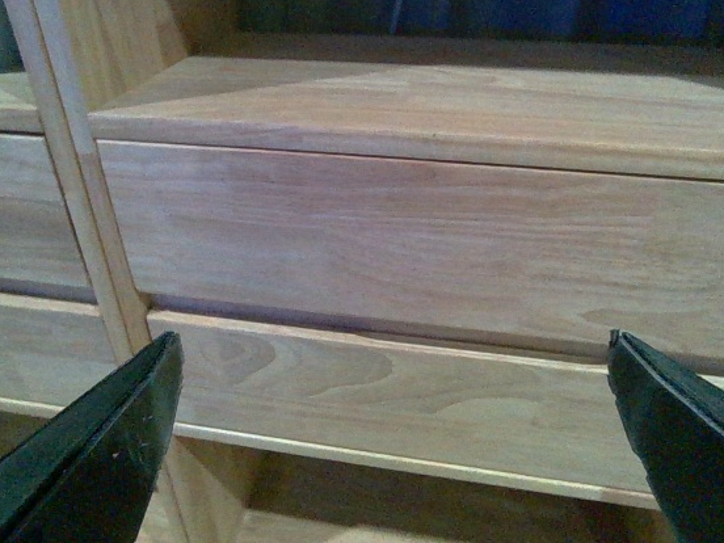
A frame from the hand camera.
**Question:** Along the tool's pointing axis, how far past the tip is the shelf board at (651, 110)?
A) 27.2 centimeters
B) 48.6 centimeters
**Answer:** A)

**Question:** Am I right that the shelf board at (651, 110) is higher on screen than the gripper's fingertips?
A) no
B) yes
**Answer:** B)

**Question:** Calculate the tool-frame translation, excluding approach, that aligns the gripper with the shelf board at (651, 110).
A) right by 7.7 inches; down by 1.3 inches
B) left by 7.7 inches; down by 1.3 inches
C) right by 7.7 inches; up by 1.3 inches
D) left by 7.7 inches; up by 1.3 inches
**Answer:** A)

